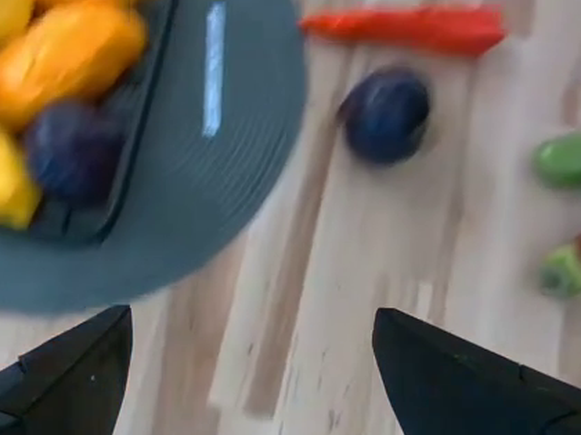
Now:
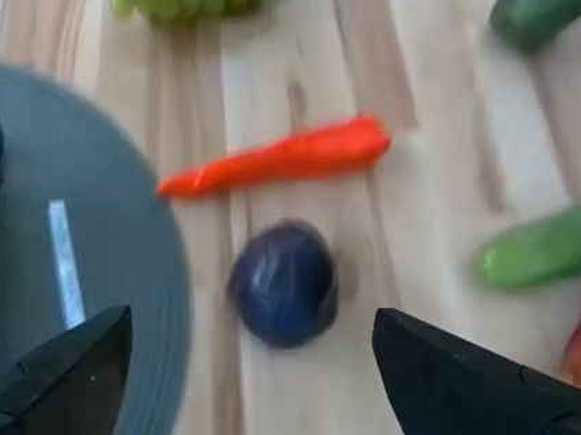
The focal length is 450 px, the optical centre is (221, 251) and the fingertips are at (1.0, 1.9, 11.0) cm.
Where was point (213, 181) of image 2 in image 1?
[349, 26]
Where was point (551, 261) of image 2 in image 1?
out of view
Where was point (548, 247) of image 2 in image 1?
out of view
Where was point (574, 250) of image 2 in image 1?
out of view
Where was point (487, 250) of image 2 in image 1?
[548, 145]
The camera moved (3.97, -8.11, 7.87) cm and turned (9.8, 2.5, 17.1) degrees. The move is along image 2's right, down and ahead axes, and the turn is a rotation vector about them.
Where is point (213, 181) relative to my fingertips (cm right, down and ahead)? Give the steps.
In image 1: (349, 26)
Lens distortion: small
Corrected for the turn = (349, 26) rotated by (-9.8, -2.5, -17.1) degrees = (265, 94)
Parallax in y = 94 - 181 = -87 px
Pixels from centre = 94 - 251 = -157 px
Depth = (focal length × move down - pixels from centre × move ahead) / parallax = (450 × (-8.11) - (-157) × 7.87) / (-87) = (-3649.5 - (-1235.59)) / (-87) = -2413.91 / (-87) = 27.7 cm
Right of the camera = (x - centre x) × depth / focal length = (213 - 221) × 27.7 / 450 = -0.5 cm
Down from the camera = (y - centre y) × depth / focal length = (181 - 251) × 27.7 / 450 = -4.3 cm
Offset = (right, down, depth) - fingertips = (-0.5, -4.3, 27.7) - (1.0, 1.9, 11.0) = (-1.5, -6.2, 16.7) cm
Is that point where the fingertips would close? no
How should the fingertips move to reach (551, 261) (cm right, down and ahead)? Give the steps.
In image 1: out of view, so can't triangulate
Estimated depth ≈ 23.9 cm
Right of the camera ≈ 17.8 cm
Down from the camera ≈ 0.6 cm
Offset = (right, down, depth) - fingertips = (17.8, 0.6, 23.9) - (1.0, 1.9, 11.0) = (16.8, -1.3, 12.9) cm
Is that point where the fingertips would close? no
